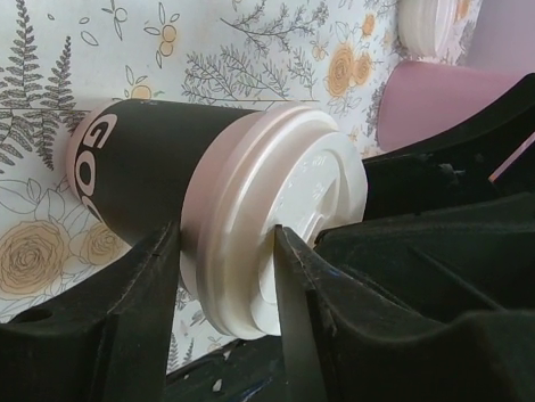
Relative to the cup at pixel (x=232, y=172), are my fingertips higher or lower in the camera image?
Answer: Lower.
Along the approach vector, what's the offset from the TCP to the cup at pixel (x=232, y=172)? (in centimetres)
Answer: Approx. 0.7 centimetres.
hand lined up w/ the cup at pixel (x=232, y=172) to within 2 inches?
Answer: Yes.
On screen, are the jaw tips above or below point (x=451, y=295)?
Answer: Above.
